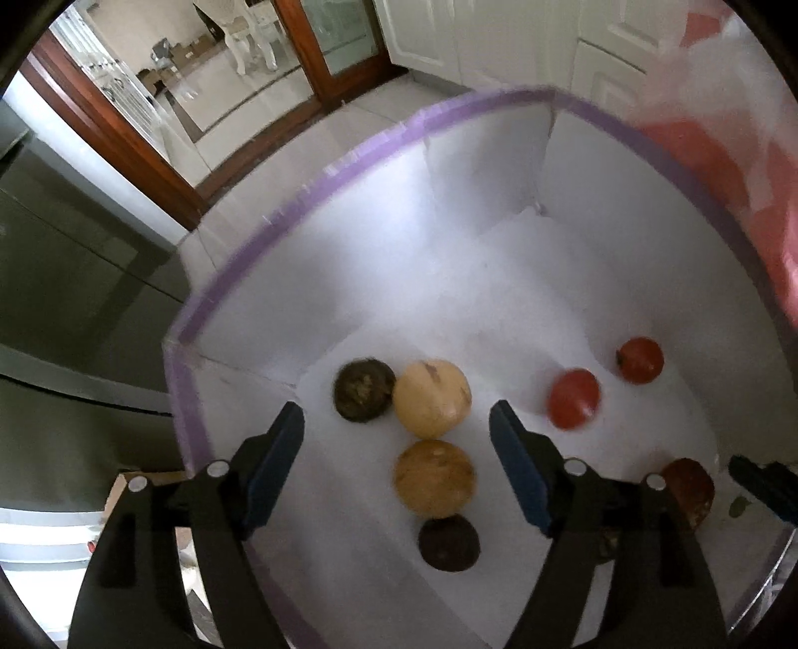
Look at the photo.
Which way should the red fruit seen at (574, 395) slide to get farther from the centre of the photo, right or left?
Right
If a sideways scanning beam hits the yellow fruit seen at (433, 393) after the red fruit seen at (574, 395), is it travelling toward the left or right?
Left
